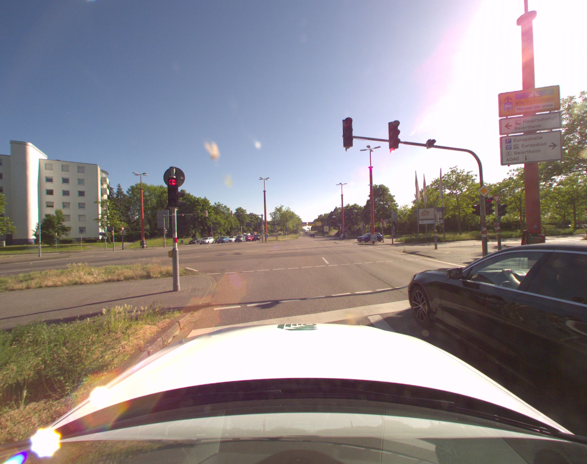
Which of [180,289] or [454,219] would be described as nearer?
[180,289]

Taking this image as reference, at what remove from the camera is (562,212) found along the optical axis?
71.1 meters

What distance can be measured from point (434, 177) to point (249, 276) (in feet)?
130

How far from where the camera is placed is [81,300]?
20.3 feet

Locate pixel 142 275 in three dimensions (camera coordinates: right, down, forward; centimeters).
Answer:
(-590, 168, 940)

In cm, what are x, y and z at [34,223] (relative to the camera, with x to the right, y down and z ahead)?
(-5325, -169, 4952)

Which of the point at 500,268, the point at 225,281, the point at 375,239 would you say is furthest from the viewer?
the point at 375,239

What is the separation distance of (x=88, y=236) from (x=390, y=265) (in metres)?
68.8

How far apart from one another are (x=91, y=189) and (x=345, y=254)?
65.5 metres

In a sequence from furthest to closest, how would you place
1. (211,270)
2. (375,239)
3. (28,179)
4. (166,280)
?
(28,179)
(375,239)
(211,270)
(166,280)

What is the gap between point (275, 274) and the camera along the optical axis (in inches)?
367

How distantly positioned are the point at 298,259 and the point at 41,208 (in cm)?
6677

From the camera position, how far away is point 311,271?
988 centimetres

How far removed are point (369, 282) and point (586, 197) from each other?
3003 cm

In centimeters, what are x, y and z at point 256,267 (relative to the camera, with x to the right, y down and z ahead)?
(-175, 166, 1147)

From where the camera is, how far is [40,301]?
6250 millimetres

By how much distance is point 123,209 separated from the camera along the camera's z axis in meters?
79.9

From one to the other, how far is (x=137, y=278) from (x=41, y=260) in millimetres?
20508

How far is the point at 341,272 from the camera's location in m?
9.51

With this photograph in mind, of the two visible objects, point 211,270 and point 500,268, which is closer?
point 500,268

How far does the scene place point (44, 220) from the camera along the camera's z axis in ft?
172

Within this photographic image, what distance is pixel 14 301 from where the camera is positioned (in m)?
6.29
